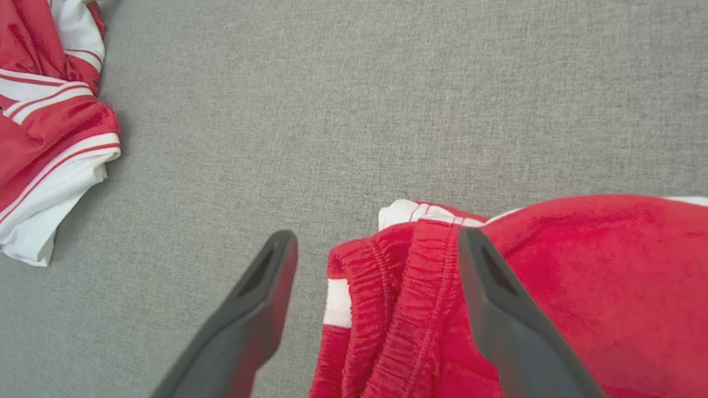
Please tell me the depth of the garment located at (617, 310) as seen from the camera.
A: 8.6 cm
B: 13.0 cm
B
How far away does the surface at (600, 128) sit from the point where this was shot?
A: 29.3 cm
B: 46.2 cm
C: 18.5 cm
C
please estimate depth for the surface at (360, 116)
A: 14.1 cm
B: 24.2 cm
B
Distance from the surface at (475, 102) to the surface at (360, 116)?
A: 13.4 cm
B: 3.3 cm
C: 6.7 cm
C
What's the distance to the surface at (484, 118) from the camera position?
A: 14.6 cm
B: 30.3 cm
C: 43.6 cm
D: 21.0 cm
D
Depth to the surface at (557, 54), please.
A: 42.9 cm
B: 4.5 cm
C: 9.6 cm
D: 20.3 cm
D
